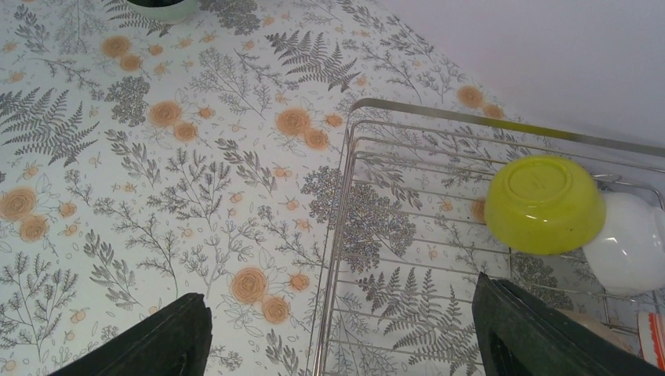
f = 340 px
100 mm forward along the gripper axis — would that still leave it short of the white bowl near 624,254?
Yes.
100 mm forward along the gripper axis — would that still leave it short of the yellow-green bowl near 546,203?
Yes.
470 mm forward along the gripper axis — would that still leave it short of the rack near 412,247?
No.
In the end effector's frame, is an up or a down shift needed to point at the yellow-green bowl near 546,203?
It's down in the gripper's frame.
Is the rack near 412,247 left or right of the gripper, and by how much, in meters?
Around 0.085 m to the right.
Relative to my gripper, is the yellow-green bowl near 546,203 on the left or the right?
right
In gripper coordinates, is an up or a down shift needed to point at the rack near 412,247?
For pointing at the rack near 412,247, the required vertical shift in the gripper frame is down.
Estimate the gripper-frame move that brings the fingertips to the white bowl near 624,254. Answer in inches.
The gripper should go 10.7 in to the right, 4.7 in down and 7.8 in forward.
